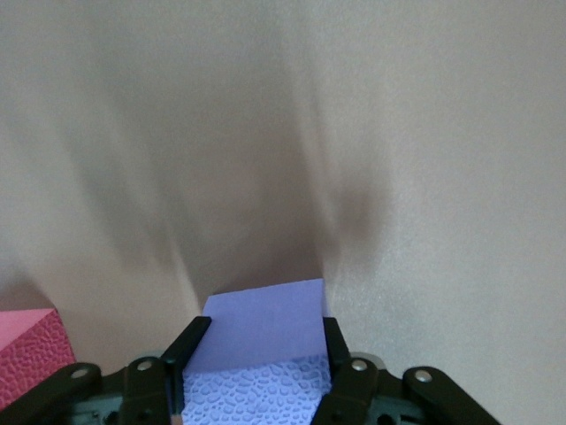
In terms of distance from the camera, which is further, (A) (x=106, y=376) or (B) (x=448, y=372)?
(B) (x=448, y=372)

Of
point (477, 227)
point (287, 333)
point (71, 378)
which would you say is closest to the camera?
point (71, 378)

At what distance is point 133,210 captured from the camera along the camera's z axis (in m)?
0.167

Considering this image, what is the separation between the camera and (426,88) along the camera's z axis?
0.141 meters

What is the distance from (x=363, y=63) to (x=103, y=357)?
0.676ft

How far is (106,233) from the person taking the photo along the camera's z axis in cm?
17.2

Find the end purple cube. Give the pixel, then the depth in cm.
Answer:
(259,354), 12.7 cm

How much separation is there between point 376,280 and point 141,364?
0.357 ft

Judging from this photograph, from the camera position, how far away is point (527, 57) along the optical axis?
13.4cm

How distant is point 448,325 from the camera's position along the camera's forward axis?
172 millimetres

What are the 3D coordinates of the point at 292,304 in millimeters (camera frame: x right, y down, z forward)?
(3, 40, 155)

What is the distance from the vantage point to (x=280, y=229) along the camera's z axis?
0.164m

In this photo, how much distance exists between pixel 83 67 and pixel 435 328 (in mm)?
207

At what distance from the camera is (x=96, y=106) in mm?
153

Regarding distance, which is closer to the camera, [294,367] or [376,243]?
[294,367]

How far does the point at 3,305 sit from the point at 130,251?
86 mm

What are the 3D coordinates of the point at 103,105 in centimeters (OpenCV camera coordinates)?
(-8.2, -5.0, 15.3)

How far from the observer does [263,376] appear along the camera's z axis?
121 mm
